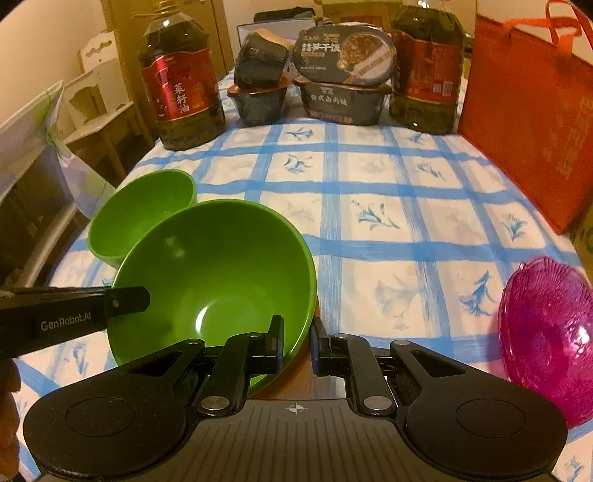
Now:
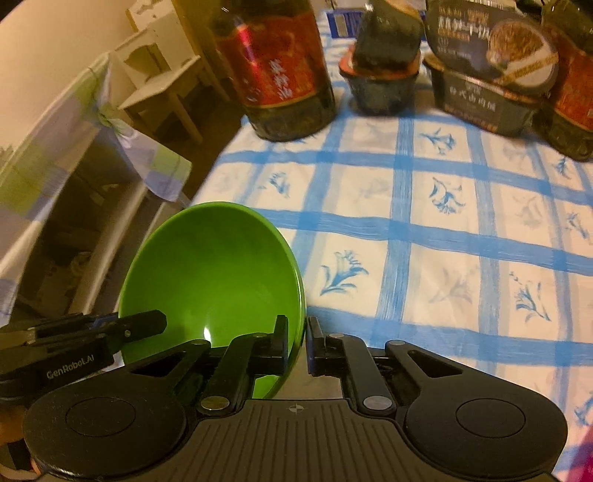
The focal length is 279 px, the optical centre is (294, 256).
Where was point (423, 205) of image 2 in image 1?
[278, 170]
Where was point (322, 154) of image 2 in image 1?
[208, 152]
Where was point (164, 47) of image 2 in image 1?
[104, 91]
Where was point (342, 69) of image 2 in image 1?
[229, 92]
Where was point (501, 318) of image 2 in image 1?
[343, 228]
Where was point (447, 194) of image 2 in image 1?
[299, 162]
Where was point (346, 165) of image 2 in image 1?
[224, 156]
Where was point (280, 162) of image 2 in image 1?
[177, 161]
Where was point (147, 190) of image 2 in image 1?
[76, 210]
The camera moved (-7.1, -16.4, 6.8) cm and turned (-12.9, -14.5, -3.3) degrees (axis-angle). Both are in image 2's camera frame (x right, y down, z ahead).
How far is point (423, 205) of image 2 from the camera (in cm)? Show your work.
Same point in image 1: (278, 170)
Lens distortion: too large to triangulate
Depth by eye: about 31.1 cm
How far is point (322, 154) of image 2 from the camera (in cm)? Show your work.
Same point in image 1: (208, 152)
Lens distortion: too large to triangulate
Depth by eye: about 39.7 cm
